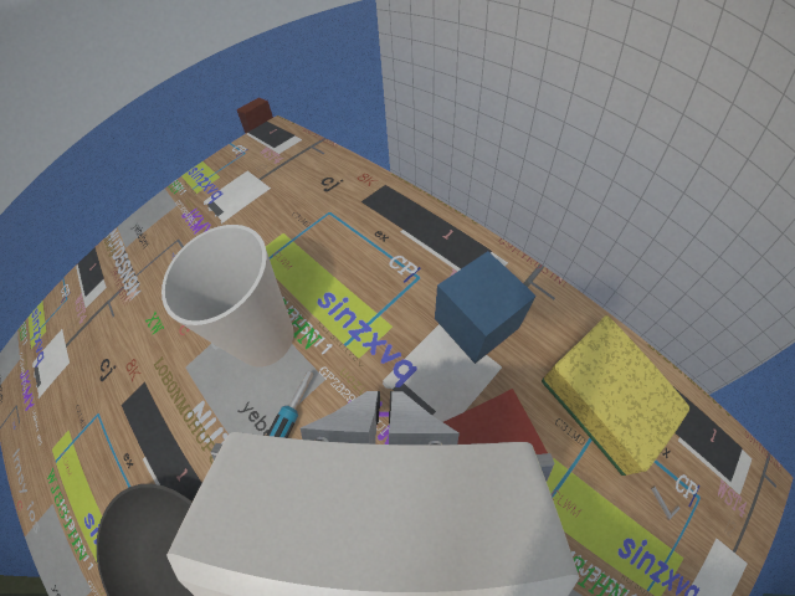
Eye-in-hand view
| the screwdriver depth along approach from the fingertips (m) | 0.081 |
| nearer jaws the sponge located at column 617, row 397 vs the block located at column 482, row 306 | block |
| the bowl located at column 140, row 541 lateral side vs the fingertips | left |
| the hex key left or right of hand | right |
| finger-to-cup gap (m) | 0.200 |
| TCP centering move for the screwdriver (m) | 0.079 to the left, 0.083 down |
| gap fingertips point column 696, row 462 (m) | 0.304 |
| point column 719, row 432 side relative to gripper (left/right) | right |
